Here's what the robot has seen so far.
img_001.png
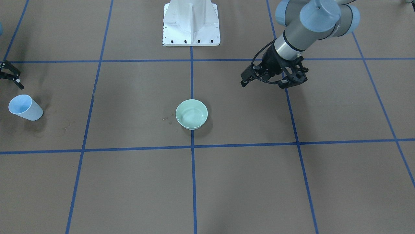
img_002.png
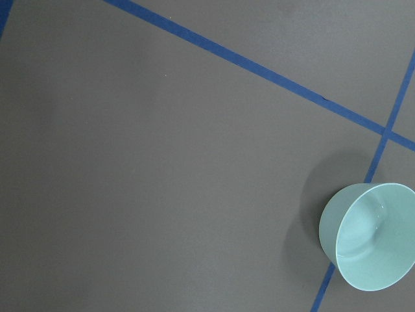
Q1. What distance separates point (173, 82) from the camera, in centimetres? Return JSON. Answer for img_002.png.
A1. {"value_cm": 28.0}

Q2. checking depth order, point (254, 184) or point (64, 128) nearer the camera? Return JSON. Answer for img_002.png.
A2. {"value": "point (64, 128)"}

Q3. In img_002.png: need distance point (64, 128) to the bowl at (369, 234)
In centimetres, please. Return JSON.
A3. {"value_cm": 35.5}

